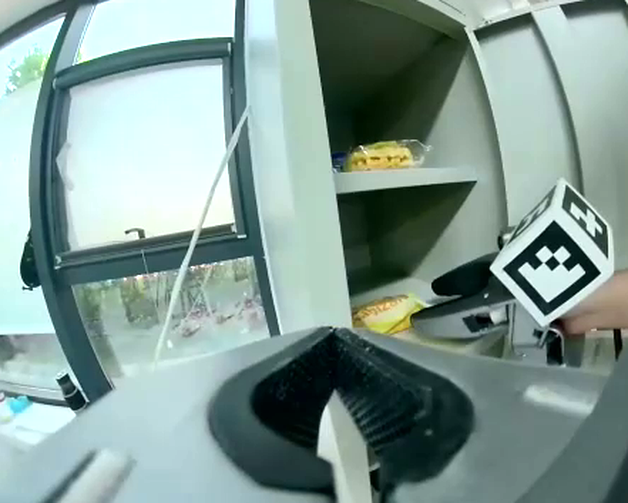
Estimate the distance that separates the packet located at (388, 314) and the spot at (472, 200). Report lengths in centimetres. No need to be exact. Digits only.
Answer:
22
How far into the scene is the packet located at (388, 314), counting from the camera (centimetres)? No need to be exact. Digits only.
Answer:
26
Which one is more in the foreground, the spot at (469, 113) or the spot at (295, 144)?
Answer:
spot at (295, 144)
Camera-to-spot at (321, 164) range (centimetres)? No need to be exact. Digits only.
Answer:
13
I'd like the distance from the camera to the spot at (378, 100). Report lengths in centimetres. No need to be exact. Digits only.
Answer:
42
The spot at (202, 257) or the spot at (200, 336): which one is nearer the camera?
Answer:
spot at (202, 257)
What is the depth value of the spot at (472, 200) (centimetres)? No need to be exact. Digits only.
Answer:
27
